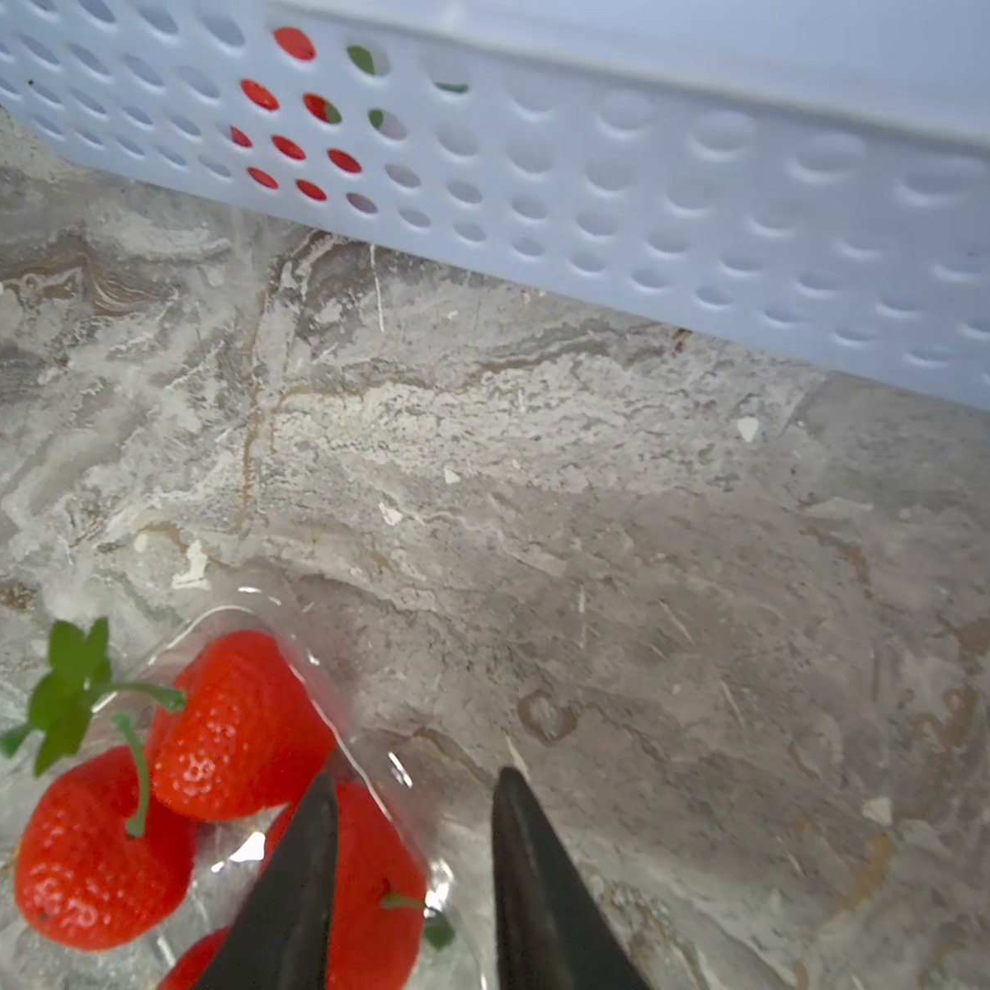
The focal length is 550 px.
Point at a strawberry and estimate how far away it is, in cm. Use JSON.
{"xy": [235, 757], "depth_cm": 12.4}
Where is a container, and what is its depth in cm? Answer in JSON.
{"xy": [247, 600], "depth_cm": 16.1}
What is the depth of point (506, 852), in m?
0.087
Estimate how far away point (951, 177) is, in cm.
7.9
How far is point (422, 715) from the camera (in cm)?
14.8
